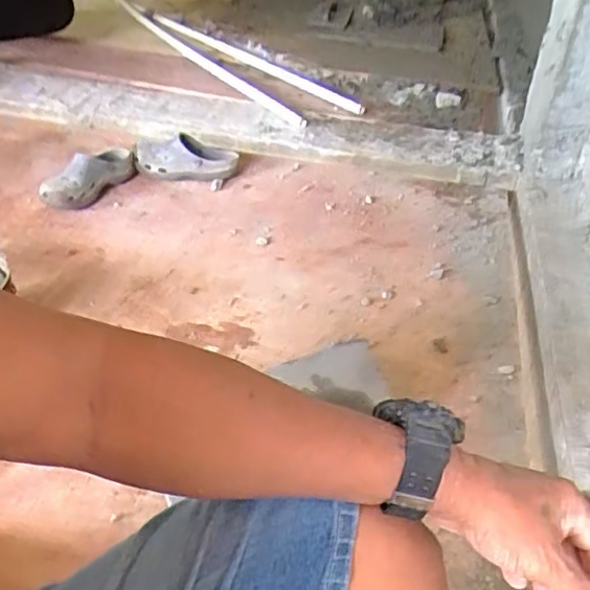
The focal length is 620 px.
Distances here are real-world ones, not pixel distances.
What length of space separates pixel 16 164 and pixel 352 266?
32.51 inches

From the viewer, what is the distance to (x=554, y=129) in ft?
4.638

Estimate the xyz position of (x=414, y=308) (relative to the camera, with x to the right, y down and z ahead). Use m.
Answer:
(0.207, 0.023, 1.071)

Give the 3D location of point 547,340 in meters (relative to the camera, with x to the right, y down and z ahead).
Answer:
(0.409, 0.074, 1.000)

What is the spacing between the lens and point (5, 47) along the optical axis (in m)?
1.855

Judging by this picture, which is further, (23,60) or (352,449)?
(23,60)

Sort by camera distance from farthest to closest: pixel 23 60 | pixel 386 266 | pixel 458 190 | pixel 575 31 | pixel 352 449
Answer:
1. pixel 23 60
2. pixel 458 190
3. pixel 575 31
4. pixel 386 266
5. pixel 352 449

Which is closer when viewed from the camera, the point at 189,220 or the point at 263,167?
the point at 189,220

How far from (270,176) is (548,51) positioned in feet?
2.280

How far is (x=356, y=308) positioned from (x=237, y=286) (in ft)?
0.699

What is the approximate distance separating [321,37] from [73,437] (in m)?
2.317

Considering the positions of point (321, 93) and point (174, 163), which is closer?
point (174, 163)

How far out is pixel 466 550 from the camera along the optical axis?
27.78 inches

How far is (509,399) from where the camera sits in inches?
36.04

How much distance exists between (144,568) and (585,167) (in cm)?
130.2

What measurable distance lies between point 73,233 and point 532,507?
41.20 inches

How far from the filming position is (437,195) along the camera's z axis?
1.407 m

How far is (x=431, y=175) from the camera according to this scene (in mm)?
1476

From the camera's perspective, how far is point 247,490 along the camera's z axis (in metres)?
0.346

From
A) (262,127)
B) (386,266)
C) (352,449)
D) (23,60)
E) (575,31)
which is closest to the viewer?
(352,449)

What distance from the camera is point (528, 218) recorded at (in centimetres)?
134.6

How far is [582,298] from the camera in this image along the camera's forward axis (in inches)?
42.16

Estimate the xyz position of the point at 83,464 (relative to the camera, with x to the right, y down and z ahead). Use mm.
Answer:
(-115, 92, 335)
